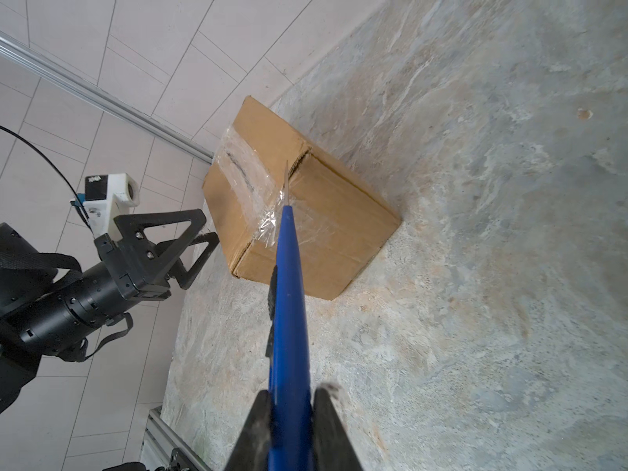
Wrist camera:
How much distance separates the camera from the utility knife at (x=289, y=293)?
I'd say 10.7 cm.
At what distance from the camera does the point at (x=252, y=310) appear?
Somewhere near 46.2 cm.
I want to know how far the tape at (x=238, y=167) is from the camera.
29.1 cm, roughly.
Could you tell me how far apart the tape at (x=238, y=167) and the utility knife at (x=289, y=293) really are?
Straight line: 21.9 cm.
